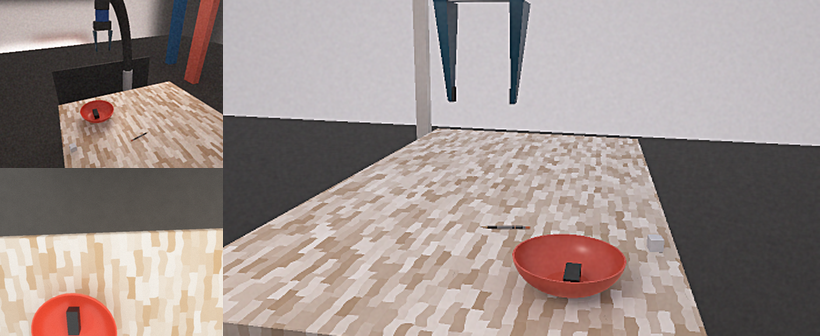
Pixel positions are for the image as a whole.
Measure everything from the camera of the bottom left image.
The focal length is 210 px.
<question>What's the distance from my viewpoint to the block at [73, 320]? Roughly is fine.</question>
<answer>457mm</answer>
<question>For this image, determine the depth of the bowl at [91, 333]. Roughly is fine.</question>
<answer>491mm</answer>
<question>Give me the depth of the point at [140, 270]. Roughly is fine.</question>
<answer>454mm</answer>
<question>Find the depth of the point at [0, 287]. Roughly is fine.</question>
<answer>477mm</answer>
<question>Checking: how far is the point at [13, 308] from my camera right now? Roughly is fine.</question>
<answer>489mm</answer>
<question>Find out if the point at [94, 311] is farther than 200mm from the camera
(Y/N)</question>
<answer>Y</answer>
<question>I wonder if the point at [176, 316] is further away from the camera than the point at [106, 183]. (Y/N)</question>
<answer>N</answer>
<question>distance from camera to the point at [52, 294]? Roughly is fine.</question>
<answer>476mm</answer>
